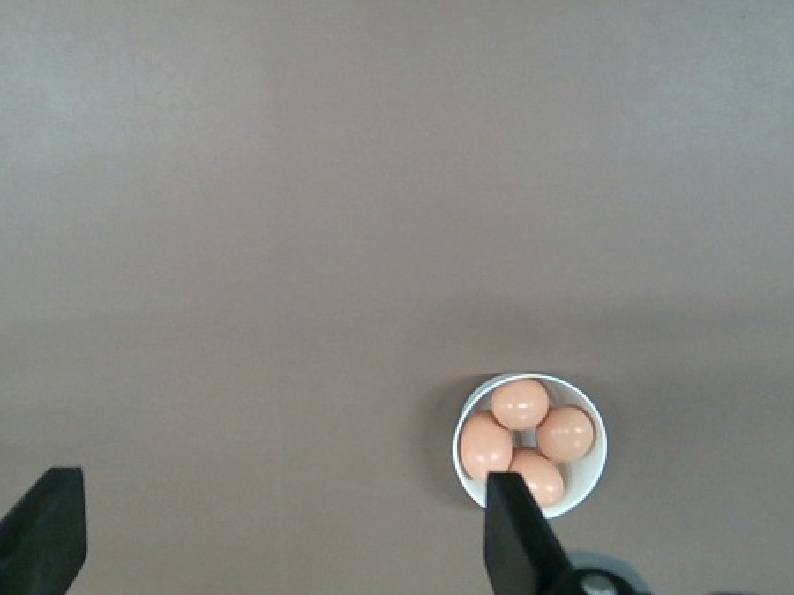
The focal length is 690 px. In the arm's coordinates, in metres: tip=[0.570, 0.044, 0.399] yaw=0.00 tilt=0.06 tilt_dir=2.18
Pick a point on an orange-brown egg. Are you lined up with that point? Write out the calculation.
Orange-brown egg: at (540, 474)
Spot straight below the gripper: (334, 277)
Gap right in the image: about 0.155 m
Gap up in the image: about -0.142 m
Image right, in the arm's axes = (cos(yaw), sin(yaw)) = (cos(0.00), sin(0.00)) = (1.000, 0.000)
Image up, in the arm's axes = (-sin(yaw), cos(yaw)) = (0.000, 1.000)
Move = gap right * image right + gap up * image up = 0.155 * (1.000, 0.000) + (-0.142) * (0.000, 1.000) = (0.155, -0.142) m
Target = tip + move = (0.570, 0.044) + (0.155, -0.142) = (0.725, -0.098) m
Length of the move = sqrt(0.155^2 + (-0.142)^2) = 0.210 m
Lined up (within 0.02 m)? 0.210 >= 0.02, so no
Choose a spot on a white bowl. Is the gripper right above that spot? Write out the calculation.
White bowl: at (581, 474)
Spot straight below the gripper: (334, 277)
Gap right in the image: about 0.191 m
Gap up in the image: about -0.150 m
Image right, in the arm's axes = (cos(yaw), sin(yaw)) = (cos(0.00), sin(0.00)) = (1.000, 0.000)
Image up, in the arm's axes = (-sin(yaw), cos(yaw)) = (0.000, 1.000)
Move = gap right * image right + gap up * image up = 0.191 * (1.000, 0.000) + (-0.150) * (0.000, 1.000) = (0.191, -0.150) m
Target = tip + move = (0.570, 0.044) + (0.191, -0.150) = (0.761, -0.106) m
Length of the move = sqrt(0.191^2 + (-0.150)^2) = 0.243 m
Lined up (within 0.02 m)? 0.243 >= 0.02, so no
